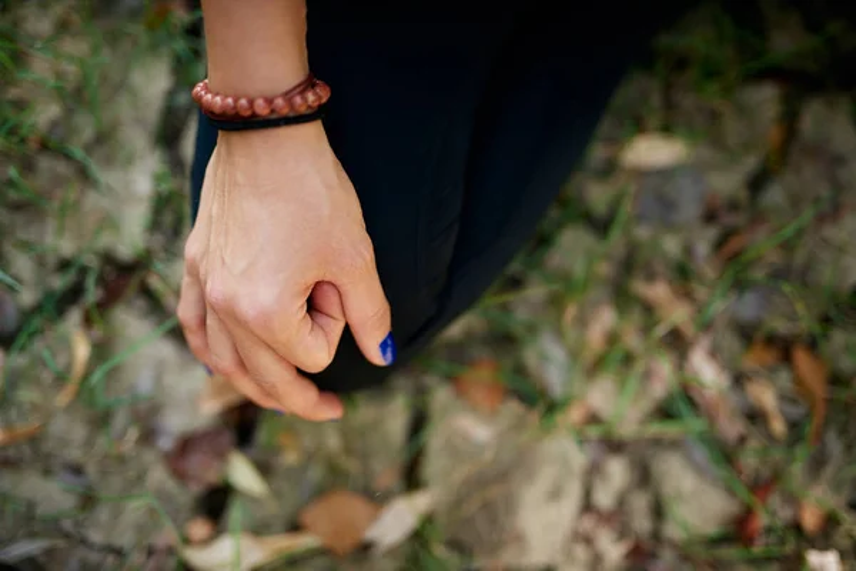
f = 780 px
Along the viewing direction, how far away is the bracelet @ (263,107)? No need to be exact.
About 38cm

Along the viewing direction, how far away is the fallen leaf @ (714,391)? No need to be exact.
About 68cm

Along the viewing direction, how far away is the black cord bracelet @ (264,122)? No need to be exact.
About 38cm

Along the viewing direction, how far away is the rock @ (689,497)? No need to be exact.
About 66cm

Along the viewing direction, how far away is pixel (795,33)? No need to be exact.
About 78cm

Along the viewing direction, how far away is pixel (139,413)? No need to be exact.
About 62cm

